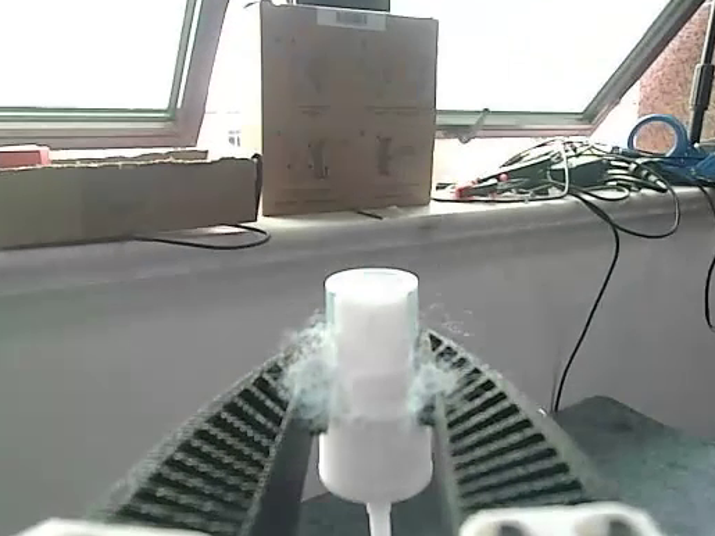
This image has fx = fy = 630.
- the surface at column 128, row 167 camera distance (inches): 17.1
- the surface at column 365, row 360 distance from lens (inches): 4.8
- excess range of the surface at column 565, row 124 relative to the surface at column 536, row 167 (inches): 29.5
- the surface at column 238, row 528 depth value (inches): 3.4
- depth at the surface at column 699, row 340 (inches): 36.1
